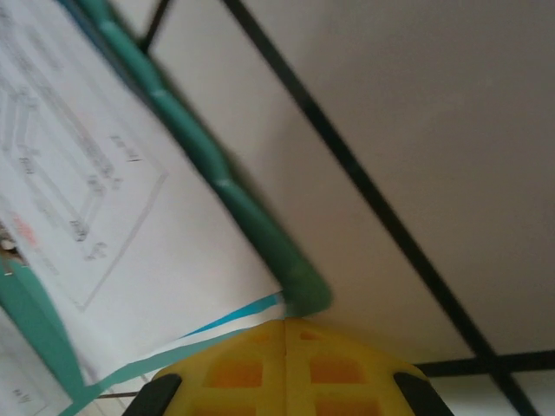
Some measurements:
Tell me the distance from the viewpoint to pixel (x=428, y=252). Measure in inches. 2.4 inches
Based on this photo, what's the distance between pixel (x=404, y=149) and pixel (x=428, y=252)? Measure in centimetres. 1.9 centimetres
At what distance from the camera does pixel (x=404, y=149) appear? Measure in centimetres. 5.6 centimetres
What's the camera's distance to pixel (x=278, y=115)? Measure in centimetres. 6.7 centimetres
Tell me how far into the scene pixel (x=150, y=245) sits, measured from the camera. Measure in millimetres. 118 millimetres
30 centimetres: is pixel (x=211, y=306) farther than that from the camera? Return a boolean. false
